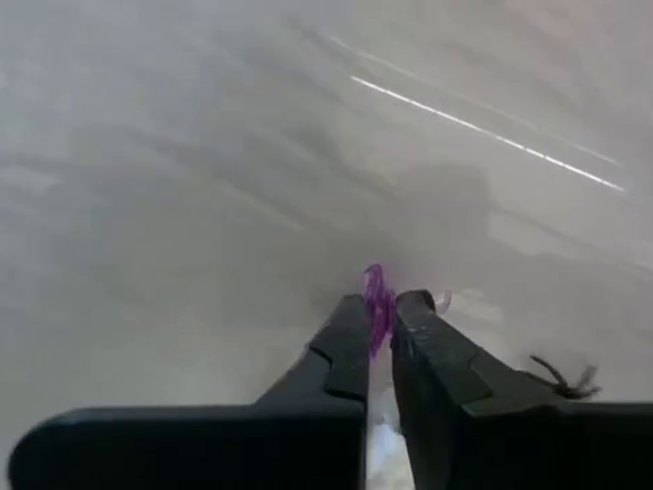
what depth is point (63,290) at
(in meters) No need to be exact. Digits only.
0.10
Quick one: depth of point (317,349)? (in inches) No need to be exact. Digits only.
3
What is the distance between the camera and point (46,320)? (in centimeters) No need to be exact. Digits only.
10
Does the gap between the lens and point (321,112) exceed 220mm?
no
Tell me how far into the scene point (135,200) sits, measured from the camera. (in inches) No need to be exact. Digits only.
4
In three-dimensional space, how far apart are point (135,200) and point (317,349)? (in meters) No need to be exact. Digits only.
0.05
